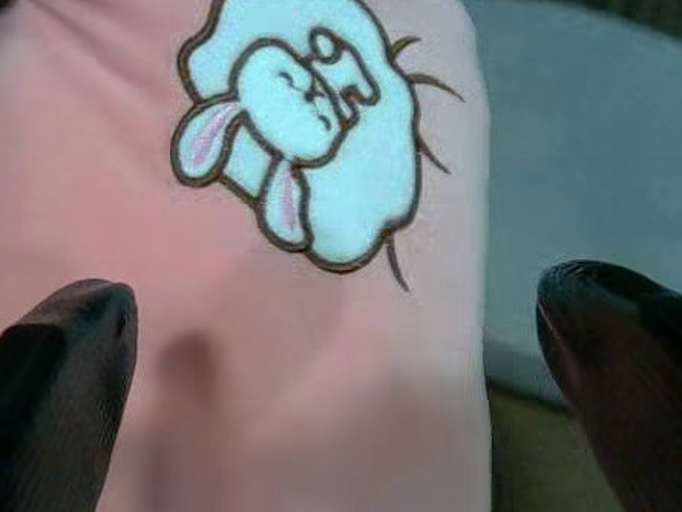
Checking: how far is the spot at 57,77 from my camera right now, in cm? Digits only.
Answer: 16
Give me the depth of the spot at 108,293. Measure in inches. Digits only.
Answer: 4
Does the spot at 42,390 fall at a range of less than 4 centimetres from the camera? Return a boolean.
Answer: false
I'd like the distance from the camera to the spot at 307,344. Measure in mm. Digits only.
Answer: 168
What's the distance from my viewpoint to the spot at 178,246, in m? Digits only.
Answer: 0.16
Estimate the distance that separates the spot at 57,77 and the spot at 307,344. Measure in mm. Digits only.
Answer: 98
